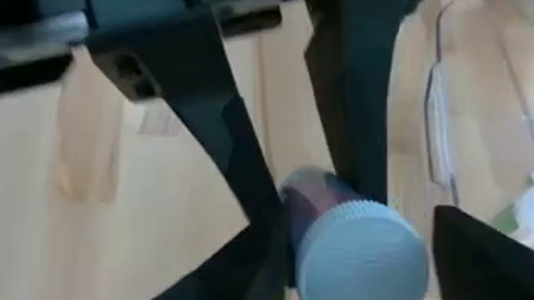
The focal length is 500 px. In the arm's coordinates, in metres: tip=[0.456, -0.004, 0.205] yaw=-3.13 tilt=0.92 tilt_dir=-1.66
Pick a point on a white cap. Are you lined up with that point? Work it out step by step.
White cap: pixel (361, 253)
Where the gripper would land if lowered vertically: (370, 232)
Error right in the picture ~ -0.004 m
Error up in the picture ~ -0.008 m
Picture right, in the arm's axes = (cos(yaw), sin(yaw)) = (cos(-3.13), sin(-3.13)) = (-1.000, -0.012)
Picture up, in the arm's axes = (-sin(yaw), cos(yaw)) = (0.012, -1.000)
Move = error right * picture right + error up * picture up = -0.004 * (-1.000, -0.012) + (-0.008) * (0.012, -1.000) = (0.004, 0.008) m
Goal = tip + move = (0.456, -0.004) + (0.004, 0.008) = (0.460, 0.004) m
Length of the move = sqrt(0.004**2 + 0.008**2) = 0.009 m
Lined up (within 0.02 m)? 0.009 < 0.02, so yes
